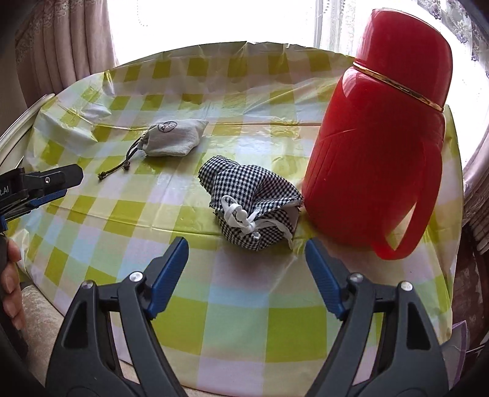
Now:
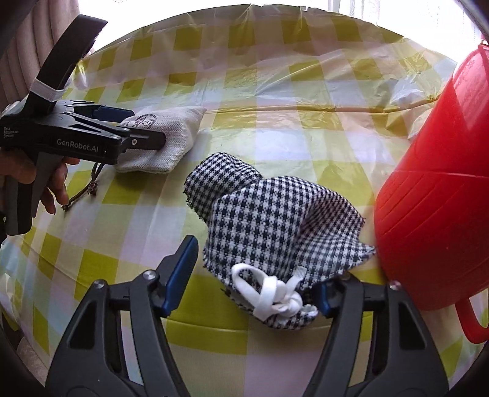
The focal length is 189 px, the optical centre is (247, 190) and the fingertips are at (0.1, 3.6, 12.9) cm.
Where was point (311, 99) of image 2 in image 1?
[282, 117]
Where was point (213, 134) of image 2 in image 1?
[211, 138]
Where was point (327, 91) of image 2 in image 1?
[295, 111]
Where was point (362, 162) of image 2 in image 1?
[305, 156]
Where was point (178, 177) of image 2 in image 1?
[188, 160]
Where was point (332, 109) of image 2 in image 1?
[296, 124]
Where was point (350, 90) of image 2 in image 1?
[312, 110]
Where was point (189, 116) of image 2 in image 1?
[197, 125]
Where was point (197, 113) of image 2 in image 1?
[202, 123]
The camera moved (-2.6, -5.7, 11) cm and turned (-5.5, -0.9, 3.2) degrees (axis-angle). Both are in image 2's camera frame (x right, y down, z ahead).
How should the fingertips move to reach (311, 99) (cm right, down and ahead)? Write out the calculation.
Same point in image 1: (282, 117)
Lens distortion: too large to triangulate
Estimated depth ~ 24.0 cm
Right of the camera ~ 9.3 cm
Down from the camera ~ -13.2 cm
Offset = (right, down, depth) - fingertips = (9.3, -13.2, 24.0) - (0.1, 3.6, 12.9) = (9.2, -16.8, 11.1) cm
Is that point where the fingertips would close? no
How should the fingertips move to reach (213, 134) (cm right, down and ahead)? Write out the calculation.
Same point in image 1: (211, 138)
Lens distortion: small
Corrected for the turn = (211, 138) rotated by (5.5, 0.9, -3.2) degrees = (210, 120)
Shift in y = 120 - 134 = -14 px
Pixels from centre = 120 - 190 = -70 px
Depth = (focal length * move down - pixels from centre * move ahead) / shift = (189 * (-5.7) - (-70) * 11) / (-14) = (-1077.3 - (-770)) / (-14) = -307.3 / (-14) = 21.9 cm
Right of the camera ~ -4.1 cm
Down from the camera ~ -6.7 cm
Offset = (right, down, depth) - fingertips = (-4.1, -6.7, 21.9) - (0.1, 3.6, 12.9) = (-4.2, -10.3, 9.0) cm
Is that point where the fingertips would close? no
